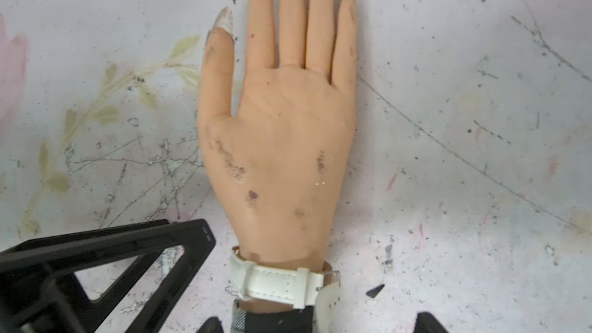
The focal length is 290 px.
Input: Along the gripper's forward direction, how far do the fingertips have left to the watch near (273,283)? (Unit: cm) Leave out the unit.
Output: 4.2
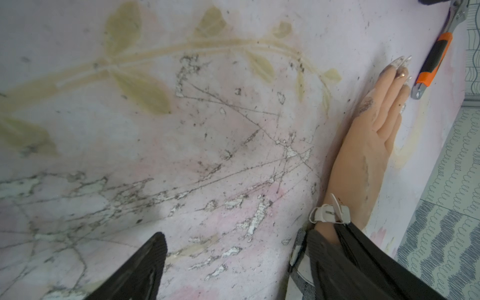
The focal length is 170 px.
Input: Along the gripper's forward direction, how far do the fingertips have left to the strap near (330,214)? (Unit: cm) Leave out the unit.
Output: 5.8
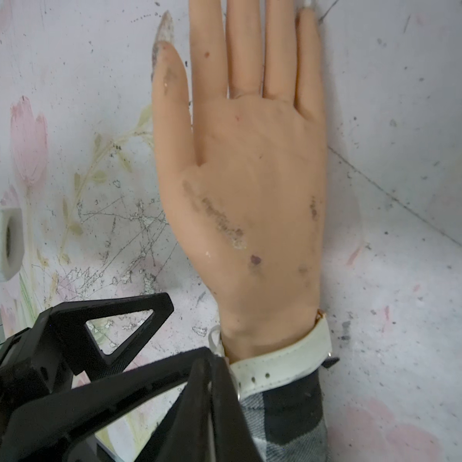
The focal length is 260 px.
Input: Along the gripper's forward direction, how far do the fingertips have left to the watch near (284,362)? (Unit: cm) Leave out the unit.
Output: 2.1
